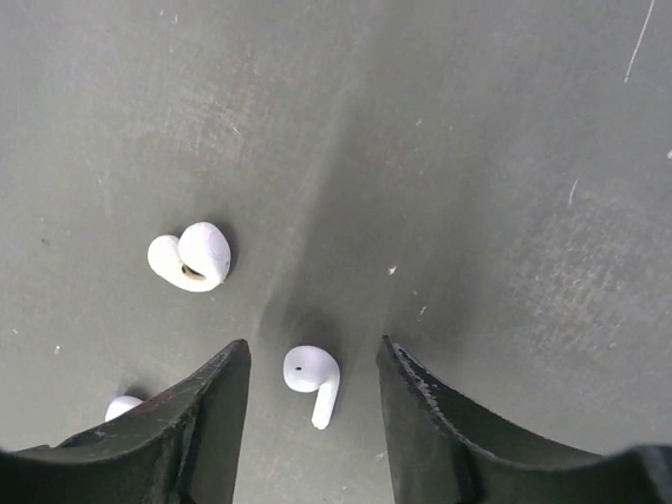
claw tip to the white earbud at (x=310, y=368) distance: 0.006 m
